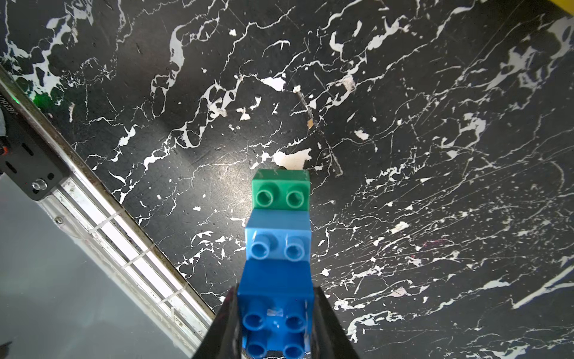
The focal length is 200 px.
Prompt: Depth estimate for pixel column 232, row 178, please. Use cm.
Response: Approximately 22.9 cm.

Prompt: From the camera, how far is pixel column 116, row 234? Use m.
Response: Approximately 0.275 m.

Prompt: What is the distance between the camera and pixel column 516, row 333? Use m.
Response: Approximately 0.269 m.

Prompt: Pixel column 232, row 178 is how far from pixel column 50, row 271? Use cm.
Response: Approximately 34.1 cm.

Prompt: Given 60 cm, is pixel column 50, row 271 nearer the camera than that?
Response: Yep.

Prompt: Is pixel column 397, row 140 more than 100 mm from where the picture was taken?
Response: Yep.

